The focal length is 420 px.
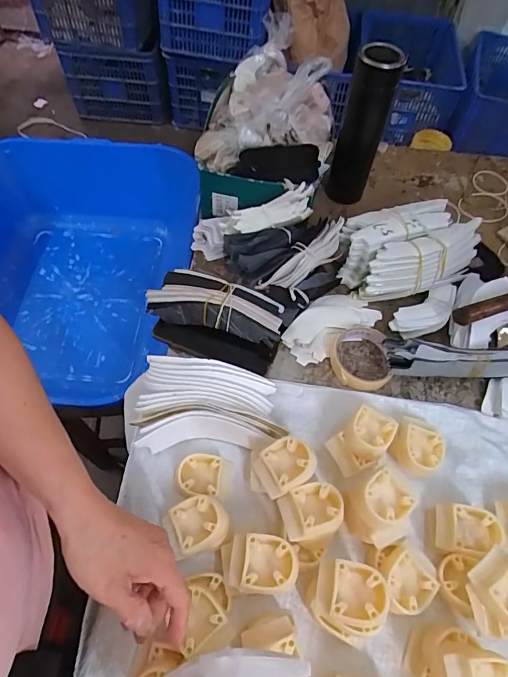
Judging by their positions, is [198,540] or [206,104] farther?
[206,104]

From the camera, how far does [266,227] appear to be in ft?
1.960

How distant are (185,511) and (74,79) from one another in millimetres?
1946

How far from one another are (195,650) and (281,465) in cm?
17.7

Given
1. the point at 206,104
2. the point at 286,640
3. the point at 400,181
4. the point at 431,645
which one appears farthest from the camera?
the point at 206,104

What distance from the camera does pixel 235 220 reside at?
1.928ft

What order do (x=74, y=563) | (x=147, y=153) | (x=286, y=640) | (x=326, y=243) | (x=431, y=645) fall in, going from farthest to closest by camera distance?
(x=147, y=153)
(x=326, y=243)
(x=431, y=645)
(x=286, y=640)
(x=74, y=563)

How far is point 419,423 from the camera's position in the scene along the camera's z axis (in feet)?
1.620

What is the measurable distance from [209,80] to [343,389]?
1622 millimetres

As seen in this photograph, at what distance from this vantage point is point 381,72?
569 mm

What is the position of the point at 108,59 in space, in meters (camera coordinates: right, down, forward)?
(-0.567, -1.093, 1.650)

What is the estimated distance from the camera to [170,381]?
20.01 inches

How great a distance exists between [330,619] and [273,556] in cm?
7.0

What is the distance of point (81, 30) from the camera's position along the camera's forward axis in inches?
61.53

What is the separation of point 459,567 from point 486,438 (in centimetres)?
16.0

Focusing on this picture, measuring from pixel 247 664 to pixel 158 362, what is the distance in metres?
0.318

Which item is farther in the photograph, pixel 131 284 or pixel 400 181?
pixel 131 284

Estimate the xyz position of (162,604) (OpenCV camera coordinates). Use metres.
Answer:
(-0.074, 0.214, 0.340)

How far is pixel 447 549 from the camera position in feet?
1.437

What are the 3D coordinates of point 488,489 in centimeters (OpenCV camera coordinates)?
(27.2, 17.6, 49.0)

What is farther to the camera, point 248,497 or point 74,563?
point 248,497

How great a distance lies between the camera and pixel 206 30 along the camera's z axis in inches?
59.88

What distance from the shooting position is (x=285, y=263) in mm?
579
